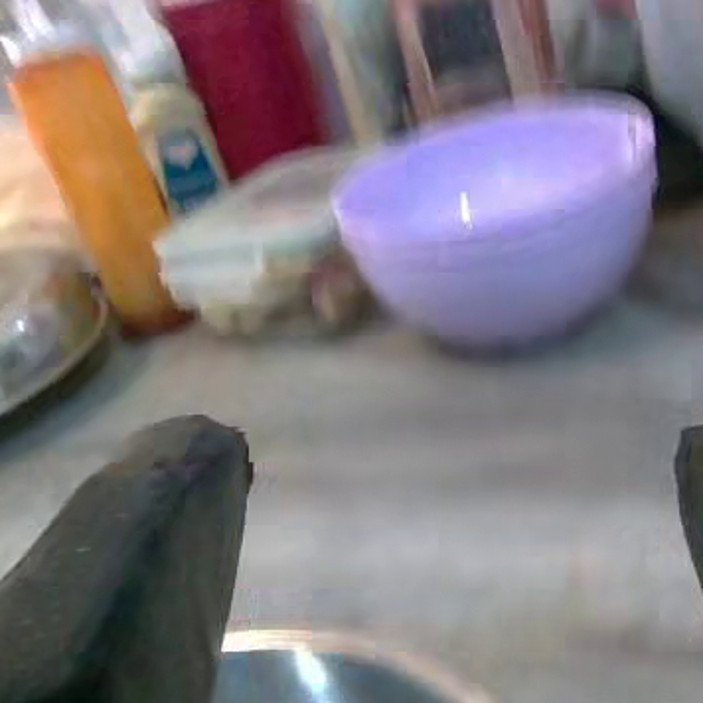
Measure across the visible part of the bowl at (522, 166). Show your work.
Actual size ≈ 12.8 cm
Endpoints: (343, 229), (653, 122)
Size in the image = √((653 − 343)² + (229 − 122)²) = 328 px
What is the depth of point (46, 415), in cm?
39.4
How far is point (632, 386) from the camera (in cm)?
30.1
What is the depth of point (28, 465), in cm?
35.4
